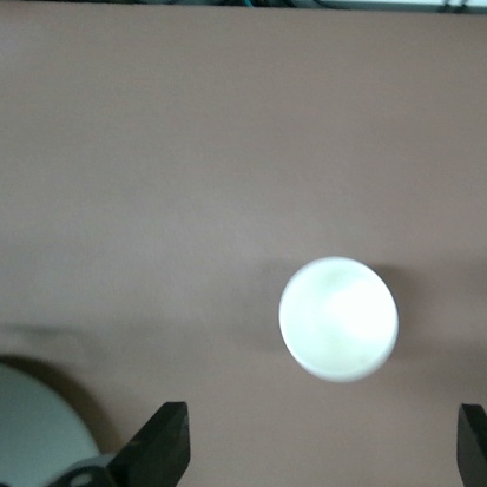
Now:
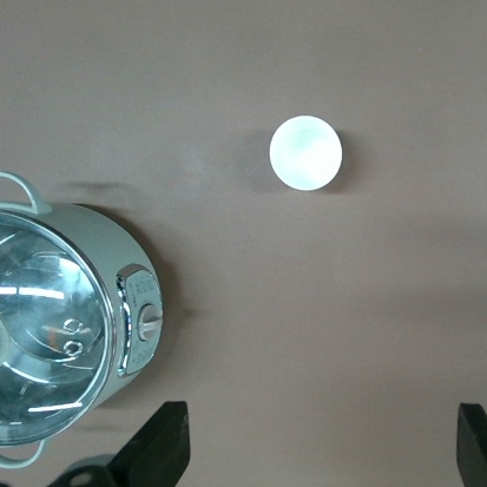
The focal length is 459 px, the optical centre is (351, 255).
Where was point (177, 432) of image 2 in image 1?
on the gripper
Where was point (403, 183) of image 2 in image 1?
[484, 344]
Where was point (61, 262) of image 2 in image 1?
out of view
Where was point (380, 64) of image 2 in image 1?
[451, 169]
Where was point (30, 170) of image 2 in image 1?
out of view
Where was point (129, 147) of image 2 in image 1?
[87, 278]
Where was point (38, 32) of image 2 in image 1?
out of view
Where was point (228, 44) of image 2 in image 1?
[234, 138]
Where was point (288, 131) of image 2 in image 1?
[310, 277]
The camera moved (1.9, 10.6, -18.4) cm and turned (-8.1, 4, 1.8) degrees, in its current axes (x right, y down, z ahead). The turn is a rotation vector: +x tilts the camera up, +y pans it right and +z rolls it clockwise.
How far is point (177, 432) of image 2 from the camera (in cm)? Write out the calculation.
Match in image 1: it moves with the camera, so can't triangulate
Depth by eye ≈ 14.3 cm
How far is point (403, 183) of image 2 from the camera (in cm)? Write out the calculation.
Match in image 1: (484, 344)
Lens distortion: small
Without the rotation = (484, 344) rotated by (8.1, -4, -1.8) degrees = (450, 274)
Parallax in y = 274 − 183 = 91 px
Pixels from centre = 274 − 255 = 19 px
Depth = (focal length × move down − pixels from centre × move ahead) ÷ parallax = (459 × 10.6 − 19 × (-18.4)) ÷ 91 = (4865.4 − (-349.6)) ÷ 91 = 5215 ÷ 91 = 57.3 cm
